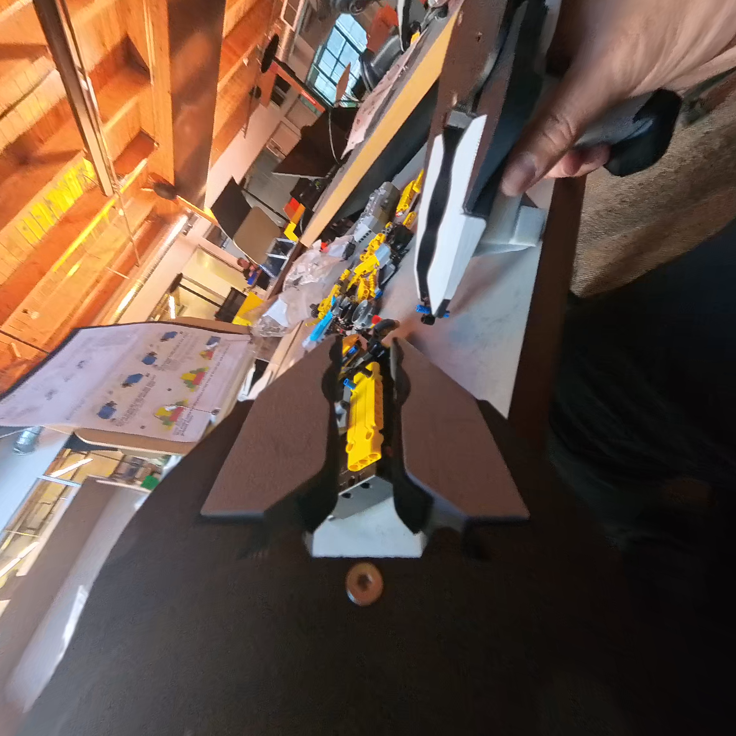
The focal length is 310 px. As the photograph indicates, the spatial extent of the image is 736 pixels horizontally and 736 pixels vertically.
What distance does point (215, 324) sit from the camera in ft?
2.432

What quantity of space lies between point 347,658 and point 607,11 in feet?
0.727

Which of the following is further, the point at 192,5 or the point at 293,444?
the point at 192,5

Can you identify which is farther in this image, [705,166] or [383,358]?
[705,166]

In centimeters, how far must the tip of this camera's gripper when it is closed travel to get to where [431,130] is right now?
16.1

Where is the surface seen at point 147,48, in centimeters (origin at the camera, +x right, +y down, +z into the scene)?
(-275.0, -397.1, 384.3)

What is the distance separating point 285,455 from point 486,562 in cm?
4.9

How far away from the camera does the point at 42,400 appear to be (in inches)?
22.74

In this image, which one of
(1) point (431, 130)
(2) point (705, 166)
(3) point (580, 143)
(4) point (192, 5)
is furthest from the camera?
(4) point (192, 5)

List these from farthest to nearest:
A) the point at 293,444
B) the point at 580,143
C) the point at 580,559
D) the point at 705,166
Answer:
the point at 705,166, the point at 580,143, the point at 293,444, the point at 580,559

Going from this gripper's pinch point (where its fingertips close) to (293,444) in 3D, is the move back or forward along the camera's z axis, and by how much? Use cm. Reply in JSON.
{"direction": "back", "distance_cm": 7.3}

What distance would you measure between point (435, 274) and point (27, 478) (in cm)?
727.8

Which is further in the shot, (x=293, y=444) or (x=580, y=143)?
(x=580, y=143)

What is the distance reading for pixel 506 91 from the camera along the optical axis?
0.124m

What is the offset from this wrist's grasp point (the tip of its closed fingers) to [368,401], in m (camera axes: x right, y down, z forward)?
(0.000, 0.036, 0.040)

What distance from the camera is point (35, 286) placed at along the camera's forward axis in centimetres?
425.6

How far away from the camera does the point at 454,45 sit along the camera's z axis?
17.1 cm

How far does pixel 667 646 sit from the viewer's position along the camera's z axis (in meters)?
0.159

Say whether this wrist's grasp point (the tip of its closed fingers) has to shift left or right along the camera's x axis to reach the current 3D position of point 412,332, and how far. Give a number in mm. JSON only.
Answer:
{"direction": "right", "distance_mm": 37}

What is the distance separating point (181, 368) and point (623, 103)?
71.4cm

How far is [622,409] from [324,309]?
0.397m

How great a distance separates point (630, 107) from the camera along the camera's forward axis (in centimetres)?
16.3

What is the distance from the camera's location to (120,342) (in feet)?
2.221

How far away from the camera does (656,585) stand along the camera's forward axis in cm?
24.3

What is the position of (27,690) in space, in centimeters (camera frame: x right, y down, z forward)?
(-48.3, 45.7, 43.7)

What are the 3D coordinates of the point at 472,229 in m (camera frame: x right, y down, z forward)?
(0.054, -0.072, 0.161)

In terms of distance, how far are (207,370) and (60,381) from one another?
278 mm
